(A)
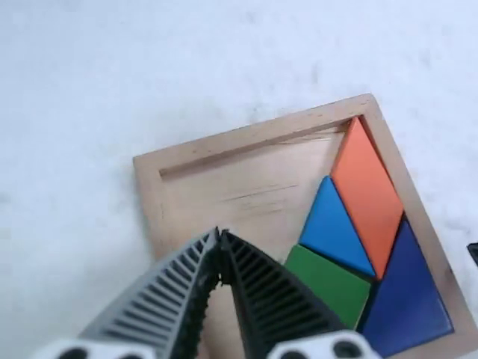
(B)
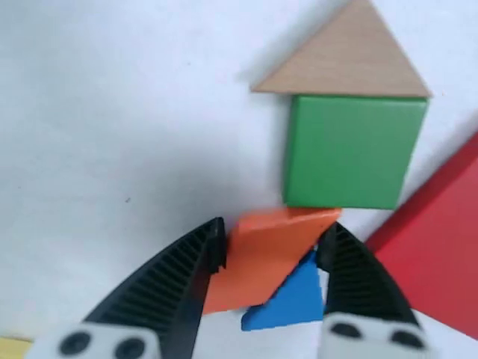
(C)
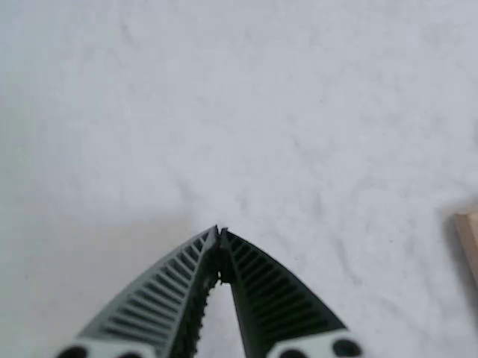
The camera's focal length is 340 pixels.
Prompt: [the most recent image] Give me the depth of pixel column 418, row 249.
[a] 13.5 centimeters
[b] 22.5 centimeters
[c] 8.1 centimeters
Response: a

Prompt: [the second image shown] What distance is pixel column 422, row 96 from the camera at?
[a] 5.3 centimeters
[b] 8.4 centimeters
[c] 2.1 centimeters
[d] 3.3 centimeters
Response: b

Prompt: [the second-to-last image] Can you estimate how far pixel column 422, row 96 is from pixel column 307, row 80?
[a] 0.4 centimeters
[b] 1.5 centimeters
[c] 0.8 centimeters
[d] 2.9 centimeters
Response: d

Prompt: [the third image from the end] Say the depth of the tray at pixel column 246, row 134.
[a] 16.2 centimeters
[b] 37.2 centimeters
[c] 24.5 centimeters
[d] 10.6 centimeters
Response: a

